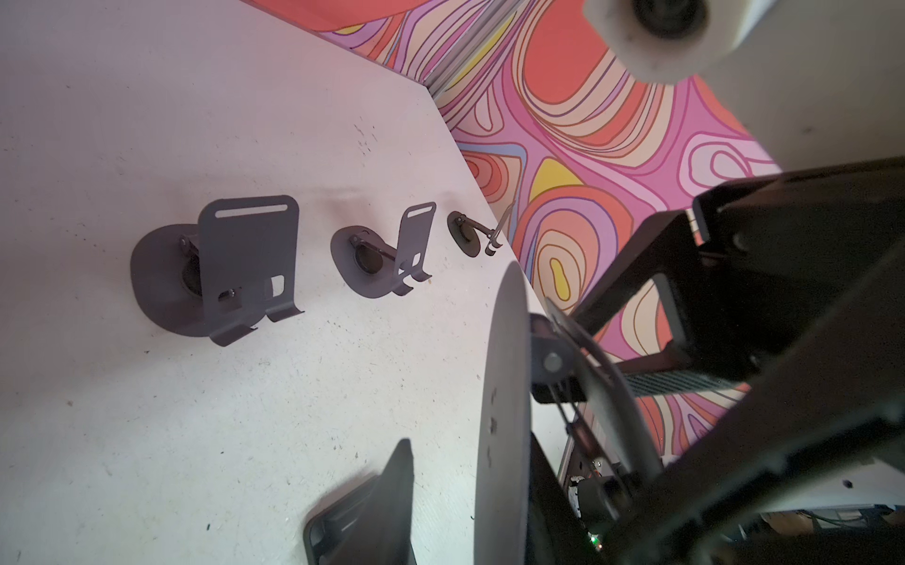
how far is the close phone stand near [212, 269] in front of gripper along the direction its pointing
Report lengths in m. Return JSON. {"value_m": 0.098}
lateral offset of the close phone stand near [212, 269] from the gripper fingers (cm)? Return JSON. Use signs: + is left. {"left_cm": 13.6}
